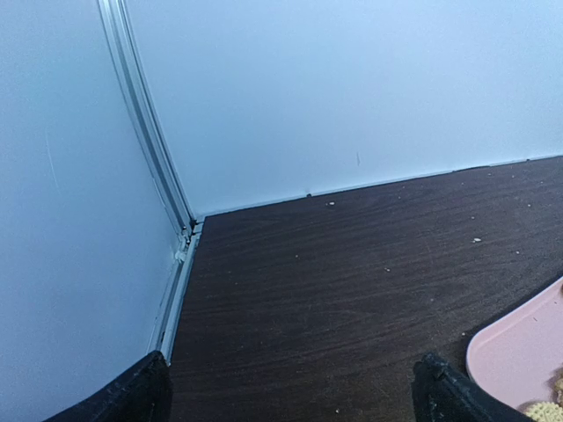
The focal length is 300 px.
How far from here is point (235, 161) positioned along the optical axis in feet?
1.518

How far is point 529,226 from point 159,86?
0.563 meters

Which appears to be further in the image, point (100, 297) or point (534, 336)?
point (100, 297)

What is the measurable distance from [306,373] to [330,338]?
0.133 feet

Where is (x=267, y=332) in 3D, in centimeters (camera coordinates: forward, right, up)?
(26.8, -2.0, -10.7)

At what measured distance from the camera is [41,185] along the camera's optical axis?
0.192 meters

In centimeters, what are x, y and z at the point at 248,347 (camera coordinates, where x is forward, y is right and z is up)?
(25.6, -3.8, -11.8)

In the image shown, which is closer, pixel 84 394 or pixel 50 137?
pixel 84 394

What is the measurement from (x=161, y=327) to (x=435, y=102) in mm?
521

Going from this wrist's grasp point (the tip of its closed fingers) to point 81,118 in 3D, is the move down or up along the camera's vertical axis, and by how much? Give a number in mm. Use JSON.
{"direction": "up", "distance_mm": 164}

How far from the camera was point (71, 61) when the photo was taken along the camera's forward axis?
233 mm

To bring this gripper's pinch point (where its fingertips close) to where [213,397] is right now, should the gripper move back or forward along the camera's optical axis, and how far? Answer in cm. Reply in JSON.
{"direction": "forward", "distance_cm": 12.2}

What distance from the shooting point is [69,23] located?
0.724 feet

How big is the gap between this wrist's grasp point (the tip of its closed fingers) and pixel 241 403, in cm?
15.7

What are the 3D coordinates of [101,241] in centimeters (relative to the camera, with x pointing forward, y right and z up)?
(27.0, -19.8, -2.2)

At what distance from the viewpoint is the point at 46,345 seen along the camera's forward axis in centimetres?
16.3

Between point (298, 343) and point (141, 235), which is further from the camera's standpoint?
point (141, 235)

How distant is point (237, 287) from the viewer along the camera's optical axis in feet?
1.070

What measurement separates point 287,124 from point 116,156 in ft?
0.821

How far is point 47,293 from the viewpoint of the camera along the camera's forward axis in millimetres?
180

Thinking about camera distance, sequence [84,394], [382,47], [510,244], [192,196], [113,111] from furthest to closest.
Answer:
[192,196]
[382,47]
[113,111]
[510,244]
[84,394]

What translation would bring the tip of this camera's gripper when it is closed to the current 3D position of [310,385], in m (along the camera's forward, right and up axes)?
(0.122, 0.016, -0.081)

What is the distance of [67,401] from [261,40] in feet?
1.541

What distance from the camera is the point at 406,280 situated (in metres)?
0.289

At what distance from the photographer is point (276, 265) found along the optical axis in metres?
0.347

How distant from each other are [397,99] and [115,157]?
0.416 m

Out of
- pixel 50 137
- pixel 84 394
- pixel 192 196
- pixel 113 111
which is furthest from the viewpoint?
pixel 192 196
